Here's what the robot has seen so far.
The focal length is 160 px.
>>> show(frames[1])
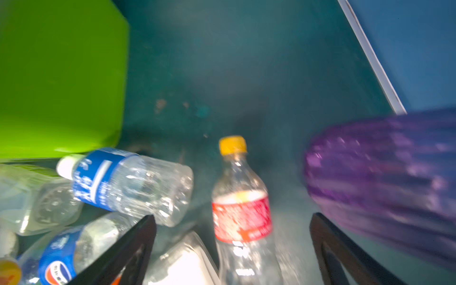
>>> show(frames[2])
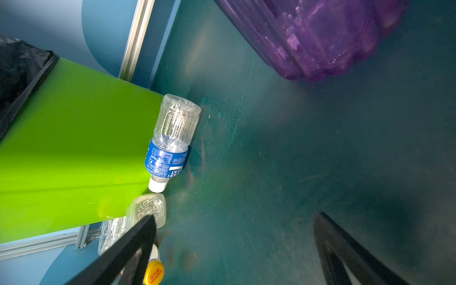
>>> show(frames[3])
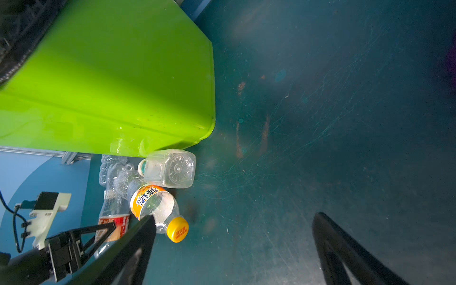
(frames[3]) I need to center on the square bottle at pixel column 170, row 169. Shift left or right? left
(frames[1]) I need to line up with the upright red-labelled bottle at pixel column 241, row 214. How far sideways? 0.5 in right
